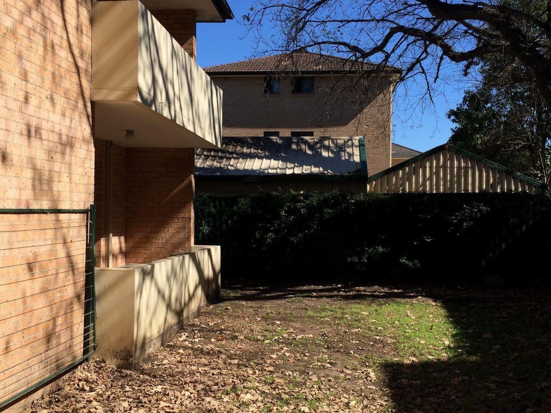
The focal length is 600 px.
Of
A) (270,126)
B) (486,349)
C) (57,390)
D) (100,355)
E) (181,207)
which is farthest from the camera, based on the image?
(270,126)

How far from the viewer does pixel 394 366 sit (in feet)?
26.4

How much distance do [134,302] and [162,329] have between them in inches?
55.8

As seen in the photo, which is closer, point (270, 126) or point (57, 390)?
point (57, 390)

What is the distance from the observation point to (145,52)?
6.91 m

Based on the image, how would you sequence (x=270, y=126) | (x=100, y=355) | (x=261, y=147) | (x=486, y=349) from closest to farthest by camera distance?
(x=100, y=355) < (x=486, y=349) < (x=261, y=147) < (x=270, y=126)

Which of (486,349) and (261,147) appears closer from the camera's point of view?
(486,349)

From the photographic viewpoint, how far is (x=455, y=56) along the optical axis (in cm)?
1375

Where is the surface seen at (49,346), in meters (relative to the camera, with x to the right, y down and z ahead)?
(-2.23, 1.38, 5.85)

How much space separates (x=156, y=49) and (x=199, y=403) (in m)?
4.24

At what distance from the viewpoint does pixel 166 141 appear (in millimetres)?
10570

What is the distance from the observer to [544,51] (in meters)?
11.8

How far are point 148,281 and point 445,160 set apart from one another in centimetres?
1600

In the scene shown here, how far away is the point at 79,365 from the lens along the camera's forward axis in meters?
6.63

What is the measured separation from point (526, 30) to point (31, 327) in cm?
1180

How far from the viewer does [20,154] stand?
17.1ft

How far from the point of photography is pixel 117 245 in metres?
11.1

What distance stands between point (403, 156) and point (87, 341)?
227 feet

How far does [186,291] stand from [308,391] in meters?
3.71

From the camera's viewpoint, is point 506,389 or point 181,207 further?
point 181,207

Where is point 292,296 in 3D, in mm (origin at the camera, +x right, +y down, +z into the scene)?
(374, 2053, 13616)

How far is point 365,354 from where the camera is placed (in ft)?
28.5

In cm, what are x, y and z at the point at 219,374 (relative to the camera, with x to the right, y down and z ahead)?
(-70, 207, 739)
